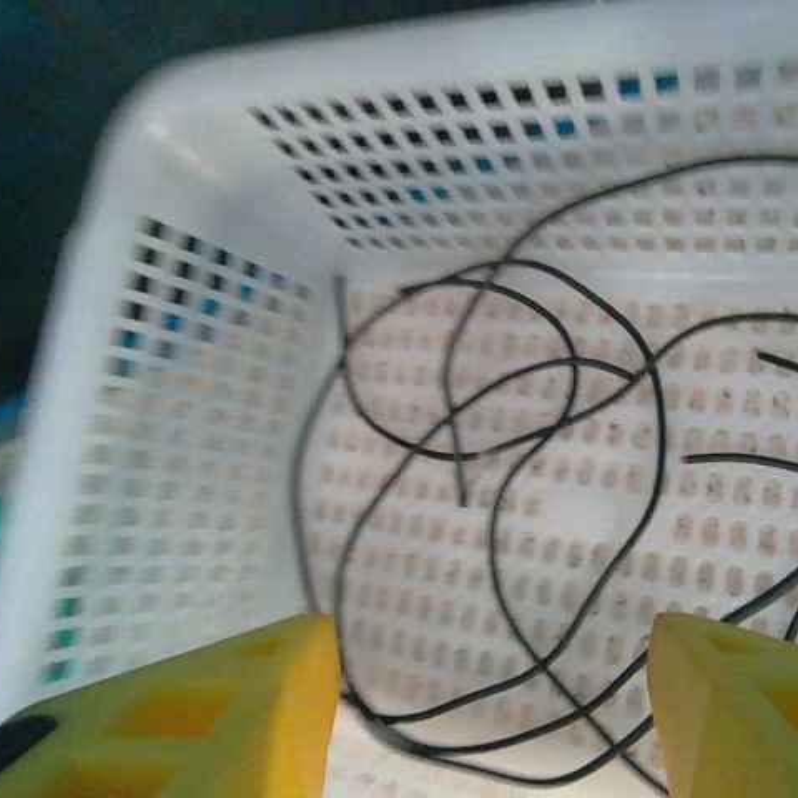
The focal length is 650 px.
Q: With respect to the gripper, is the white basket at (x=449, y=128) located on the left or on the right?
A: Left.
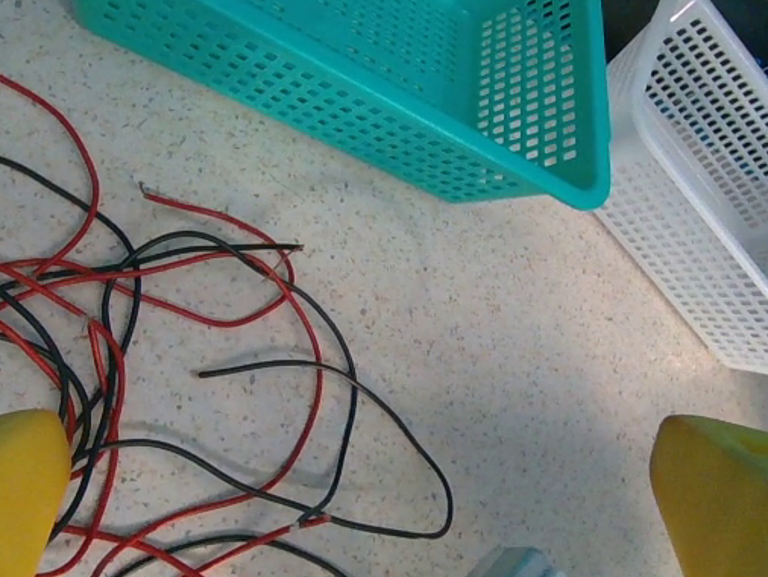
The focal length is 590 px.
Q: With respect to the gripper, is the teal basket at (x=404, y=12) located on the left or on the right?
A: Right.
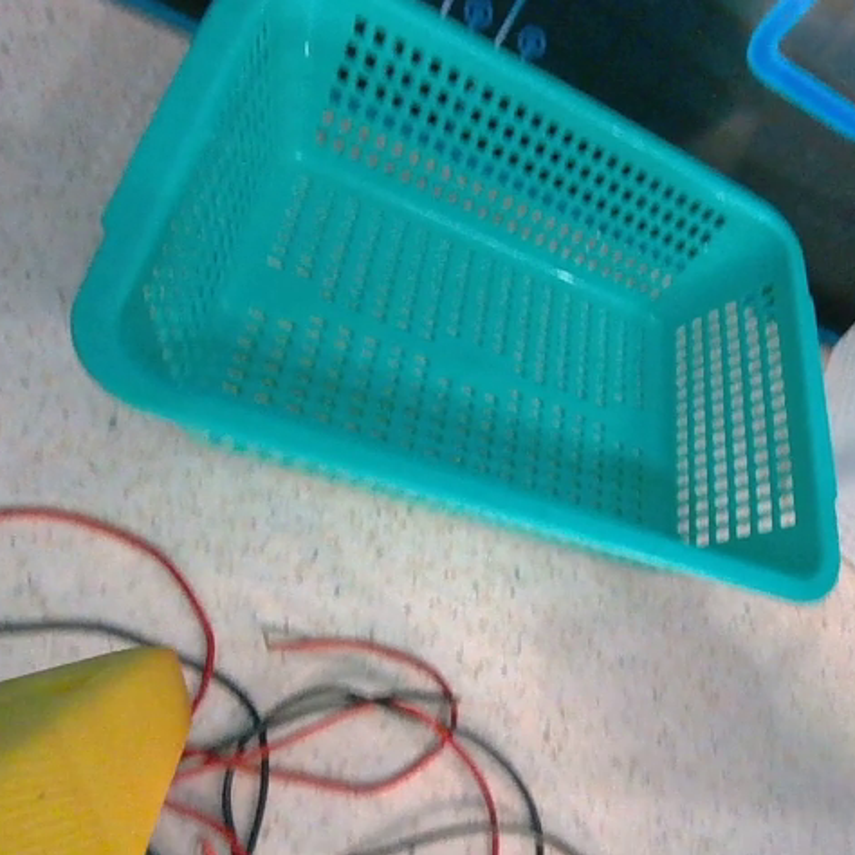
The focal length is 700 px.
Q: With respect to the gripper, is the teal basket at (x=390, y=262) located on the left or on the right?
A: Left.
